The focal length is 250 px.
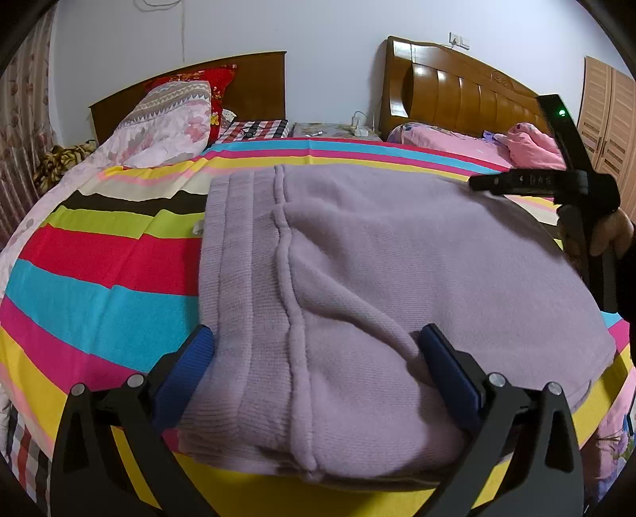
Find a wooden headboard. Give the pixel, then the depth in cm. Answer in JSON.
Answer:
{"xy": [457, 92], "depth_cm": 111.5}

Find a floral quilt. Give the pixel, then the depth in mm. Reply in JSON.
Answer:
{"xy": [167, 123], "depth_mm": 833}

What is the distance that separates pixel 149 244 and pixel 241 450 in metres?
0.212

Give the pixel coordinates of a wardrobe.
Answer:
(608, 115)

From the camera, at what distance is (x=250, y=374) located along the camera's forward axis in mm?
90

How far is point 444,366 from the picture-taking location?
0.263 feet

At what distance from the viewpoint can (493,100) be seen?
1.112 meters

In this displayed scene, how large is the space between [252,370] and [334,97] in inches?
64.38

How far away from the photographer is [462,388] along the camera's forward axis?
2.58 inches

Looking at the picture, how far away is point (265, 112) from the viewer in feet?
4.322

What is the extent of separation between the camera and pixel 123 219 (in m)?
0.232

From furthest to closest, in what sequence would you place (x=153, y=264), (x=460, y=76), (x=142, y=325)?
(x=460, y=76), (x=153, y=264), (x=142, y=325)

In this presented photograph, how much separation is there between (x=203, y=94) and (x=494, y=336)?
1.302m

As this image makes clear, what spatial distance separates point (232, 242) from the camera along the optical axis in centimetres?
14.4

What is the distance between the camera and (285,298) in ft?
0.373

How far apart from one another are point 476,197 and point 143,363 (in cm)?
30.5

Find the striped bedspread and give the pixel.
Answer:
[99, 278]

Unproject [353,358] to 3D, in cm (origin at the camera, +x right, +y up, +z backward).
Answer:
(1.5, -3.9, -9.3)

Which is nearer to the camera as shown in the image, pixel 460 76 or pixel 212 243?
pixel 212 243

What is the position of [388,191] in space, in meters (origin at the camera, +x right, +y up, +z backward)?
(0.056, 0.054, -0.180)

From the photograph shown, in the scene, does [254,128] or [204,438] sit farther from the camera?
[254,128]
